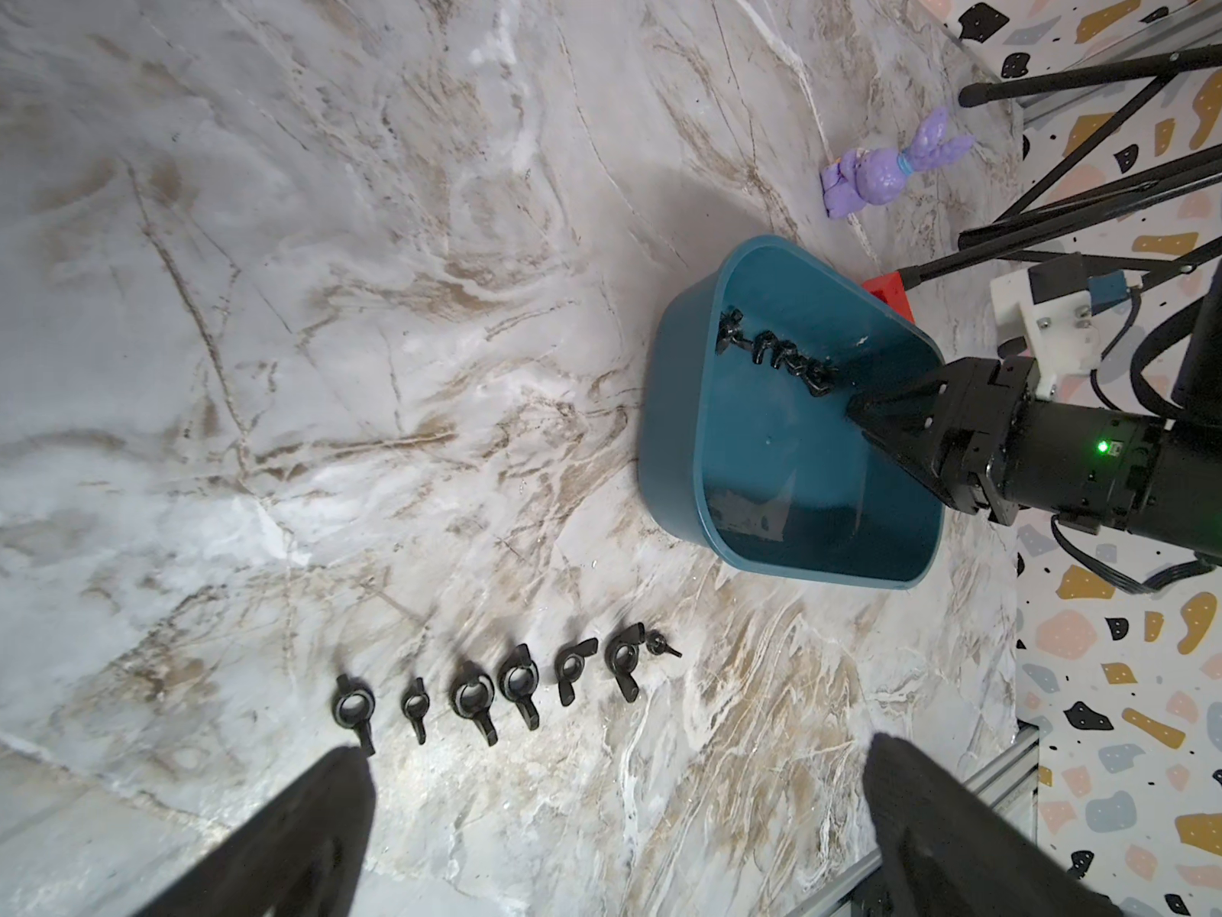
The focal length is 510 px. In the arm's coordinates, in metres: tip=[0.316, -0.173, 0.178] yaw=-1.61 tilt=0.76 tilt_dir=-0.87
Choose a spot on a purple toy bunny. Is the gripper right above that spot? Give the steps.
Purple toy bunny: pixel (879, 170)
Where the gripper would land: (407, 604)
Offset right in the image ≈ 0.291 m
Offset up in the image ≈ 0.249 m
Image right, in the arm's axes = (cos(yaw), sin(yaw)) = (cos(-1.61), sin(-1.61)) = (-0.039, -0.999)
Image up, in the arm's axes = (-sin(yaw), cos(yaw)) = (0.999, -0.039)
Move = offset right × image right + offset up × image up = 0.291 × (-0.039, -0.999) + 0.249 × (0.999, -0.039) = (0.237, -0.300) m
Goal = tip + move = (0.316, -0.173) + (0.237, -0.300) = (0.553, -0.473) m
Length of the move = √(0.237² + (-0.300)²) = 0.382 m
Lined up (within 0.02 m)? 0.382 ≥ 0.02, so no
